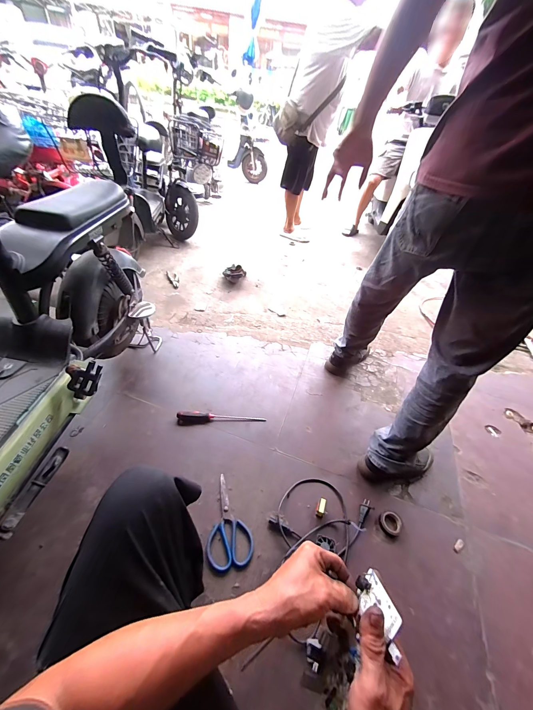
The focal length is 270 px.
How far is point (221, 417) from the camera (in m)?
0.926
